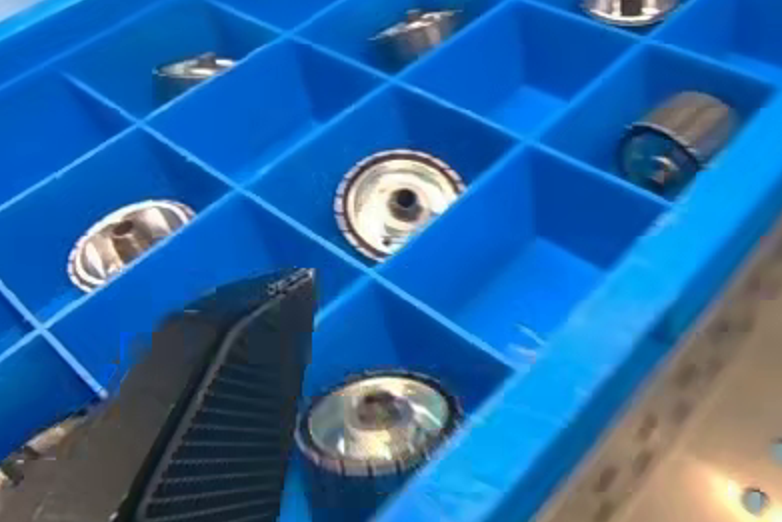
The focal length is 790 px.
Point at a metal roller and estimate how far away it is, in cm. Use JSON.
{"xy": [377, 425], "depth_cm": 16.7}
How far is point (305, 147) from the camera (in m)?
0.224
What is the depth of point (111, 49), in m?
0.272
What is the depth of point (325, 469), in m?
0.161
